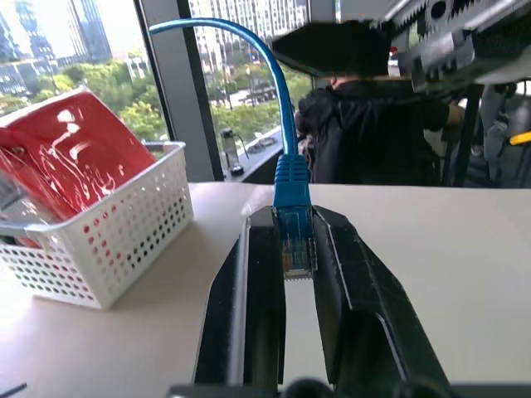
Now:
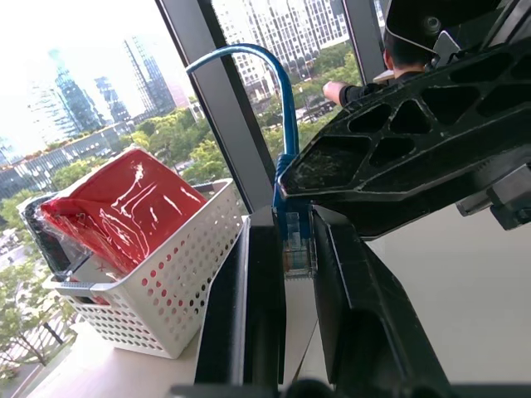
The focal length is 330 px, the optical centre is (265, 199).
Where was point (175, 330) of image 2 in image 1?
[110, 282]
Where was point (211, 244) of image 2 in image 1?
[156, 203]
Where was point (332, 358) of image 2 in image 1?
on the gripper
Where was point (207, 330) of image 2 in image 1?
on the gripper
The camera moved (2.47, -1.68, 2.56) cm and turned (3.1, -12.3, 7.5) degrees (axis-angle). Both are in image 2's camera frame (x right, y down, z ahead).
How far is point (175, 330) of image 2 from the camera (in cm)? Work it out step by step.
Same point in image 1: (110, 282)
Lens distortion: small
Without the rotation = (110, 282) rotated by (-3.1, 12.3, -7.5) degrees = (200, 309)
Parallax in x = 200 − 175 = 25 px
Pixels from centre = 200 − 265 = -65 px
Depth = (focal length × move right − pixels from centre × move ahead) ÷ parallax = (330 × 2.47 − (-65) × 2.56) ÷ 25 = (815.1 − (-166.4)) ÷ 25 = 981.5 ÷ 25 = 39.3 cm
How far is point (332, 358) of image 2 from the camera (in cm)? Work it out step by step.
Same point in image 1: it moves with the camera, so can't triangulate
Depth ≈ 6.7 cm
